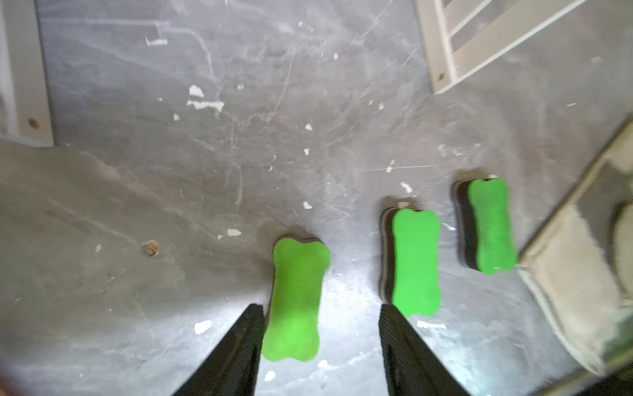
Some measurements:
<question>In this image, how far are the gripper's fingertips from the green eraser at pixel (302, 257)?
Options: 10.7cm | 7.3cm | 3.4cm | 5.0cm</question>
<answer>5.0cm</answer>
